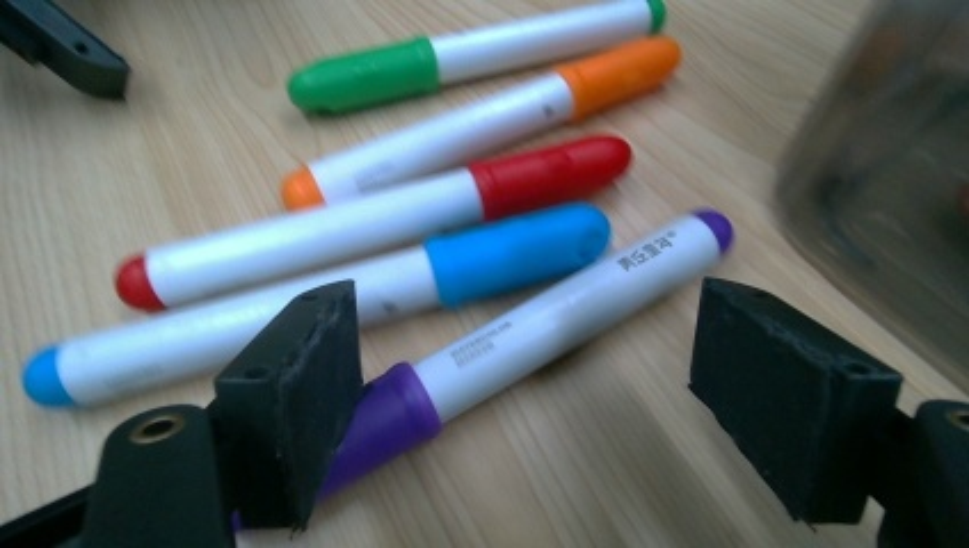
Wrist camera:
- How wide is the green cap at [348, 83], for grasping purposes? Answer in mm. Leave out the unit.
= 16
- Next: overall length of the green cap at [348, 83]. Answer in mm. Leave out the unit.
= 46
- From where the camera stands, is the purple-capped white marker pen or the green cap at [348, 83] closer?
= purple-capped white marker pen
